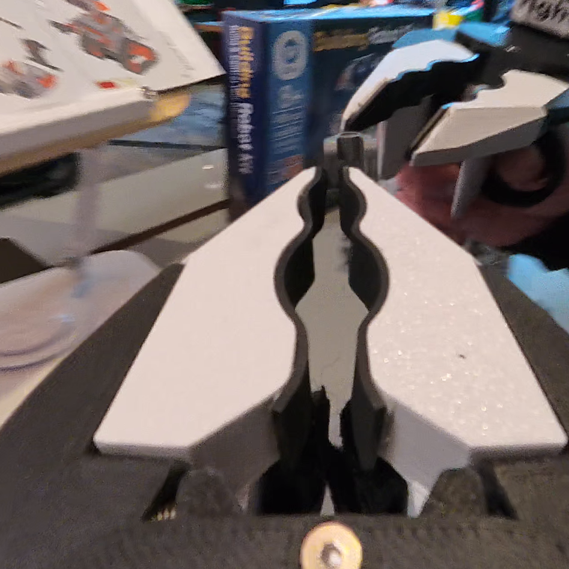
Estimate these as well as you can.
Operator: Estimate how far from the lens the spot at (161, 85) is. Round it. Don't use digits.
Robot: fifteen inches
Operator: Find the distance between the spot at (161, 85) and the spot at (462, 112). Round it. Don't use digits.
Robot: twelve inches
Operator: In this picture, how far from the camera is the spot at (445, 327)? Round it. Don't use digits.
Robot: three inches
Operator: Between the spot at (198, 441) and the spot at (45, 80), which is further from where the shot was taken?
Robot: the spot at (45, 80)
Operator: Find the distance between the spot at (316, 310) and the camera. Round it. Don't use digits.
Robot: seventeen inches
